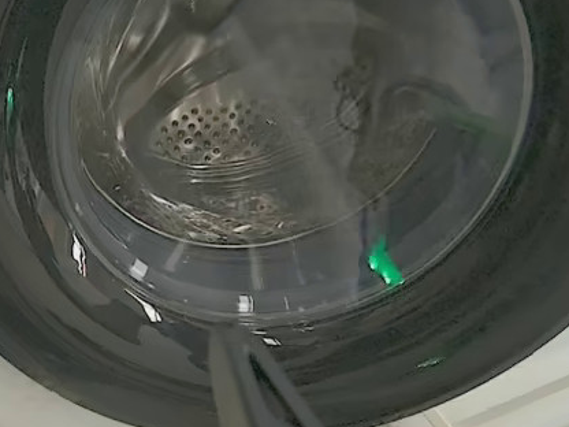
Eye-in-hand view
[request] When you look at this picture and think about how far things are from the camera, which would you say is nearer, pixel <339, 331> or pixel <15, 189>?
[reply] pixel <15, 189>
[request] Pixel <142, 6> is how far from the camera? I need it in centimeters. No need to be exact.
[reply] 39
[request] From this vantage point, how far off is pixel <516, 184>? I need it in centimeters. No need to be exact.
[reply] 47
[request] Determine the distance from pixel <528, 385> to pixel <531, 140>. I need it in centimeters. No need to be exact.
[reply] 150
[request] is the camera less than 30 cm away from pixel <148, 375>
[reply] no
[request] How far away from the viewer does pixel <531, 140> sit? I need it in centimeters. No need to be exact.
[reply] 45
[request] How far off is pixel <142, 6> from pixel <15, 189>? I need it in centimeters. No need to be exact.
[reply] 13
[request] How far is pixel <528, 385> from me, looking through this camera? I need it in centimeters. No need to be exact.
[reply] 181
